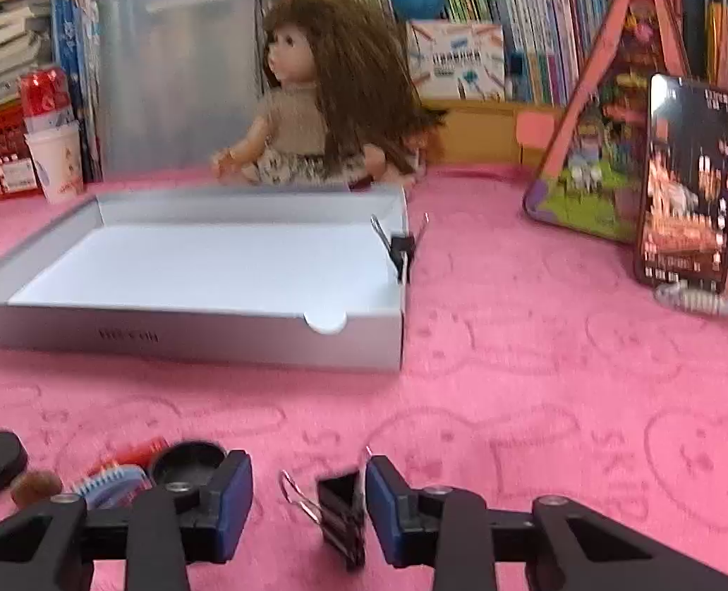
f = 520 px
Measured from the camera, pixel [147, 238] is 444 mm away.
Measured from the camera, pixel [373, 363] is 268 mm away.
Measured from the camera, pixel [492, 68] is 591 mm away.
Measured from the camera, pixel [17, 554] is 65 mm away.
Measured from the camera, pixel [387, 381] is 265 mm away.
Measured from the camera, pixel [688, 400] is 244 mm away.
